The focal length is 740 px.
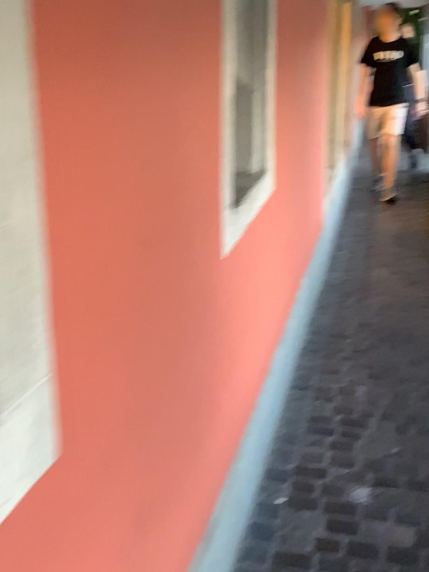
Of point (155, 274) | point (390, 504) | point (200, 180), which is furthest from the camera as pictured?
point (390, 504)

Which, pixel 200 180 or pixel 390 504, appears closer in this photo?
pixel 200 180

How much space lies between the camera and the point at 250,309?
7.56 ft

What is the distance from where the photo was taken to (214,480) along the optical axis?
1926mm

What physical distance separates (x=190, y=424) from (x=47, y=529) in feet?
2.31

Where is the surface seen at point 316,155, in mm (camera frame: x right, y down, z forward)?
(537, -688, 3888)

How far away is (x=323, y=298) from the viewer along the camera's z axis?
4311 millimetres

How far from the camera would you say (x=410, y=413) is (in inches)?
115

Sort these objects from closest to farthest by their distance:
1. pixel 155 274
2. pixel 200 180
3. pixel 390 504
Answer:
pixel 155 274, pixel 200 180, pixel 390 504

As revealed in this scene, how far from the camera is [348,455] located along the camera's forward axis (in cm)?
265

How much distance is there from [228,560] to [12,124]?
1598 millimetres

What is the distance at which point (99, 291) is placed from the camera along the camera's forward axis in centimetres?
106

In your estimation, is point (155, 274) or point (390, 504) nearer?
point (155, 274)

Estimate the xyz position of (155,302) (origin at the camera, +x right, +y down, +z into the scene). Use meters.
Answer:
(-0.10, 0.03, 1.31)

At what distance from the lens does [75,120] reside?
0.92 metres

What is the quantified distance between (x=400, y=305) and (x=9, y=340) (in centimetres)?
358

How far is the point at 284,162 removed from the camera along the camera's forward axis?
336 cm

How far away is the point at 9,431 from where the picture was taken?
84 centimetres

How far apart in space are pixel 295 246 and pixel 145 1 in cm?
248

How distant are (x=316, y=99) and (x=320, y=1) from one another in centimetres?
46

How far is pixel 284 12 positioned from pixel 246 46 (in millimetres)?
1006

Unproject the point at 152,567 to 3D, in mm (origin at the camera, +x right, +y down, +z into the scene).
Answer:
(-117, 530, 1425)
